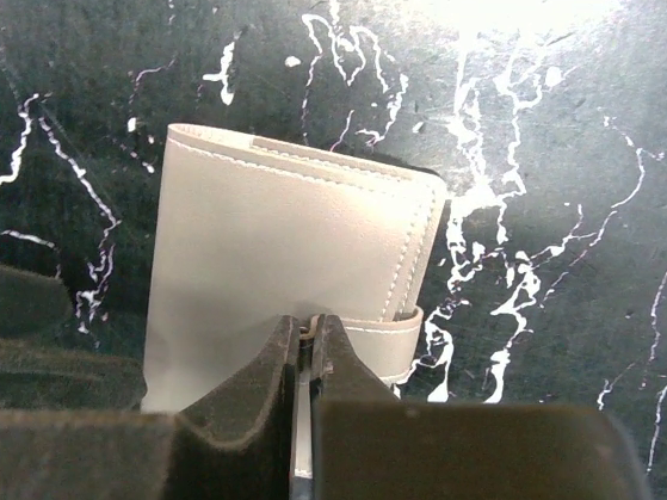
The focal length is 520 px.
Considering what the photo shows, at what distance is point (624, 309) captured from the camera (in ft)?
0.547

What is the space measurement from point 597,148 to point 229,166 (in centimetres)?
10.5

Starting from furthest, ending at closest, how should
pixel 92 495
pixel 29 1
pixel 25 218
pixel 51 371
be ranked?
1. pixel 25 218
2. pixel 29 1
3. pixel 51 371
4. pixel 92 495

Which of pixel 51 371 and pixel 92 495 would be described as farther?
pixel 51 371

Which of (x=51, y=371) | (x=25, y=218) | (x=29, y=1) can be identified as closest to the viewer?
(x=51, y=371)

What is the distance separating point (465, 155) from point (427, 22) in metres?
0.038

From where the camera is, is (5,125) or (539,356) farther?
(539,356)

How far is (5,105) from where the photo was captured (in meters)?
0.151

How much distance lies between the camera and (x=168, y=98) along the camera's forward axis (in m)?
0.149

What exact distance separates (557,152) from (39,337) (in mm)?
172

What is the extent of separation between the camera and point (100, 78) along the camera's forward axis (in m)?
0.148

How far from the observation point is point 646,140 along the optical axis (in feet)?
0.488

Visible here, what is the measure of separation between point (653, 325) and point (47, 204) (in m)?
0.199

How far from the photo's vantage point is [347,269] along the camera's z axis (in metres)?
0.151

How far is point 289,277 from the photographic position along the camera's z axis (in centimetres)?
15.3

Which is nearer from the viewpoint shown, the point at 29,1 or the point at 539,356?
the point at 29,1

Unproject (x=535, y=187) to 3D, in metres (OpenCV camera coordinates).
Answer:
(0.060, -0.018, 0.154)

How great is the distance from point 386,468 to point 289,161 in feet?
0.385

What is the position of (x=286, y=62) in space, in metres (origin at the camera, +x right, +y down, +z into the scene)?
(-0.013, -0.052, 0.145)

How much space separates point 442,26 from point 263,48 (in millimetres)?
49

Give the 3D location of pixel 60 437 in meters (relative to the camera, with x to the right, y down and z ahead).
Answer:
(-0.017, 0.012, 0.032)

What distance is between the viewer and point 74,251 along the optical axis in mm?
166

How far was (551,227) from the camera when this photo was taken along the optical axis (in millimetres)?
158
